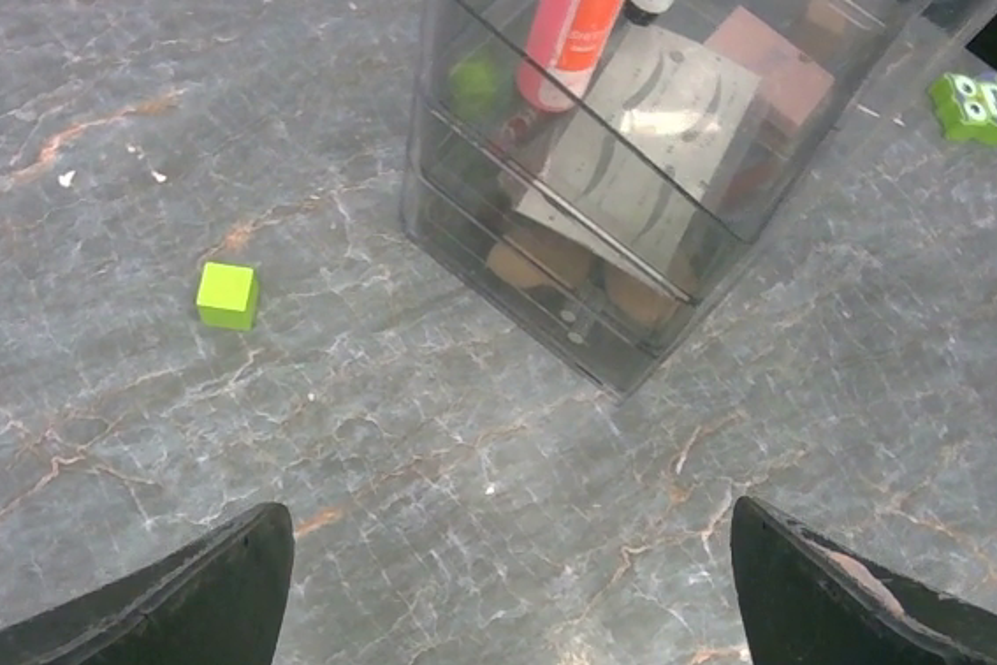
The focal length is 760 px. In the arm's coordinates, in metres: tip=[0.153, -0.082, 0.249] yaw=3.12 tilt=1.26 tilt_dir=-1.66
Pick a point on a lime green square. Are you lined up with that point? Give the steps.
Lime green square: pixel (229, 282)
Where the gripper would land if lowered straight down: (409, 640)
Gap right in the image ≈ -0.102 m
Gap up in the image ≈ 0.173 m
Image right, in the arm's axes = (cos(yaw), sin(yaw)) = (cos(3.12), sin(3.12)) = (-1.000, 0.022)
Image up, in the arm's axes = (-sin(yaw), cos(yaw)) = (-0.022, -1.000)
Move = gap right × image right + gap up × image up = -0.102 × (-1.000, 0.022) + 0.173 × (-0.022, -1.000) = (0.098, -0.175) m
New position = tip + move = (0.153, -0.082) + (0.098, -0.175) = (0.251, -0.257) m
Distance to move = √(0.098² + (-0.175)²) = 0.201 m
Lined up (within 0.02 m)? 0.201 ≥ 0.02, so no
